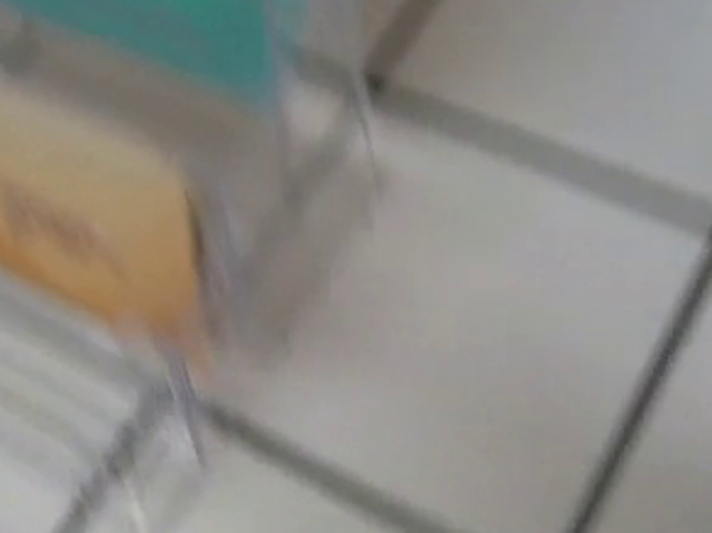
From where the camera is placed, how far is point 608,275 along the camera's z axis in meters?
0.237

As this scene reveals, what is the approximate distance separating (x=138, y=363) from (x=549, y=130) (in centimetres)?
12.1

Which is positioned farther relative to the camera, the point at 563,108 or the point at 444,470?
the point at 563,108

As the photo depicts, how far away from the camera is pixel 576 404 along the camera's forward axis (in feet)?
0.728

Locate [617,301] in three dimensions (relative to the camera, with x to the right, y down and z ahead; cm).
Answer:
(6.1, 0.9, 23.3)

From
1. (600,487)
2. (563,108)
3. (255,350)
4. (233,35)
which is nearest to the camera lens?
(233,35)

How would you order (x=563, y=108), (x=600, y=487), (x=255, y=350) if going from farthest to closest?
(x=563, y=108)
(x=255, y=350)
(x=600, y=487)

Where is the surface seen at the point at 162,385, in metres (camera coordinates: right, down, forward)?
(-0.047, 0.029, 0.231)

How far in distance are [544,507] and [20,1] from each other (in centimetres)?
15.4

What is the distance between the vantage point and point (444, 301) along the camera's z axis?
0.776 ft

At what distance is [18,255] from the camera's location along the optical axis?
0.686ft

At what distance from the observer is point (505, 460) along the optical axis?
21.7cm

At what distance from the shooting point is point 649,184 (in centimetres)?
24.8

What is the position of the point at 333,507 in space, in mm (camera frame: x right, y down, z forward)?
(-5, 54, 214)

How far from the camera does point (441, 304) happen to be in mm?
236

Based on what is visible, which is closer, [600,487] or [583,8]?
[600,487]

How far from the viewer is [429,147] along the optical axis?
10.18 inches

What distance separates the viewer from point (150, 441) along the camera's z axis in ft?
0.736

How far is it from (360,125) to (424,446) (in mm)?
91

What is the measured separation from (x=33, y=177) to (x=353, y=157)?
0.311 ft

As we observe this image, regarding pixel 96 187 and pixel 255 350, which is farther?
pixel 255 350

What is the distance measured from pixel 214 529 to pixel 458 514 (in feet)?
0.180

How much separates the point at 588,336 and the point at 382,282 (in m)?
0.050
